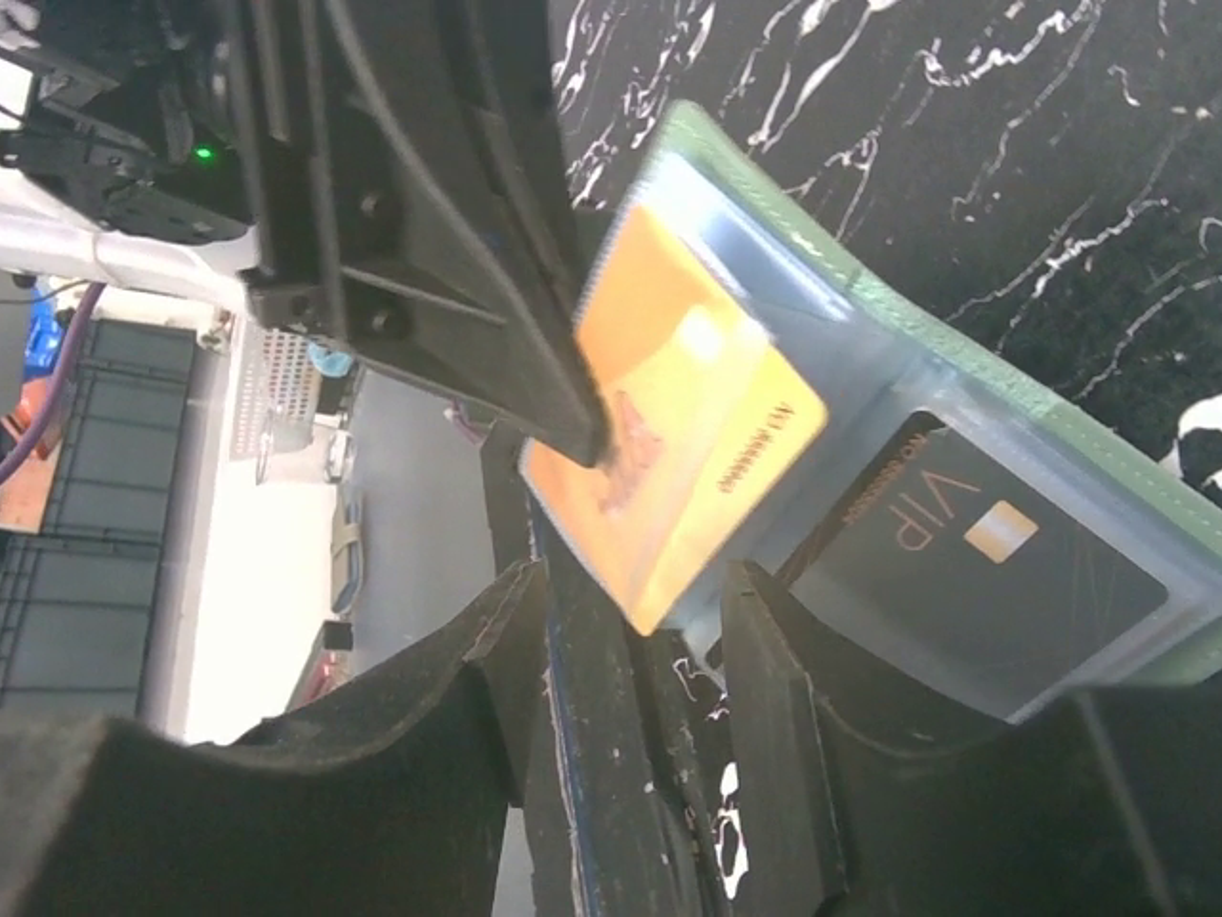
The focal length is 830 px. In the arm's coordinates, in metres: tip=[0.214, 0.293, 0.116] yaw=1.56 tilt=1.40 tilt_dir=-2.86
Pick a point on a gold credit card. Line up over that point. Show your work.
Gold credit card: pixel (716, 411)
Spot straight below the gripper: (1001, 622)
Gap right in the image ~ 0.017 m, after correcting for the viewing angle (in raw pixels, the point is left of the landing spot)
Gap up in the image ~ 0.028 m
Image right, in the arm's axes = (cos(yaw), sin(yaw)) = (cos(1.56), sin(1.56)) = (0.011, 1.000)
Image up, in the arm's axes = (-sin(yaw), cos(yaw)) = (-1.000, 0.011)
Move = gap right * image right + gap up * image up = 0.017 * (0.011, 1.000) + 0.028 * (-1.000, 0.011) = (-0.028, 0.017) m
Goal = tip + move = (0.214, 0.293) + (-0.028, 0.017) = (0.186, 0.310) m
Length of the move = sqrt((-0.028)**2 + 0.017**2) = 0.033 m
Lined up before moving (within 0.02 m)? 0.033 >= 0.02, so no
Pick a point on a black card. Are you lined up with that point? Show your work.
Black card: pixel (948, 568)
Spot straight below the gripper: (1001, 622)
Gap right in the image ~ 0.034 m, after correcting for the viewing angle (in raw pixels, the point is left of the landing spot)
Gap up in the image ~ -0.001 m
Image right, in the arm's axes = (cos(yaw), sin(yaw)) = (cos(1.56), sin(1.56)) = (0.011, 1.000)
Image up, in the arm's axes = (-sin(yaw), cos(yaw)) = (-1.000, 0.011)
Move = gap right * image right + gap up * image up = 0.034 * (0.011, 1.000) + (-0.001) * (-1.000, 0.011) = (0.001, 0.034) m
Goal = tip + move = (0.214, 0.293) + (0.001, 0.034) = (0.215, 0.327) m
Length of the move = sqrt(0.001**2 + 0.034**2) = 0.034 m
Lined up (within 0.02 m)? 0.034 >= 0.02, so no
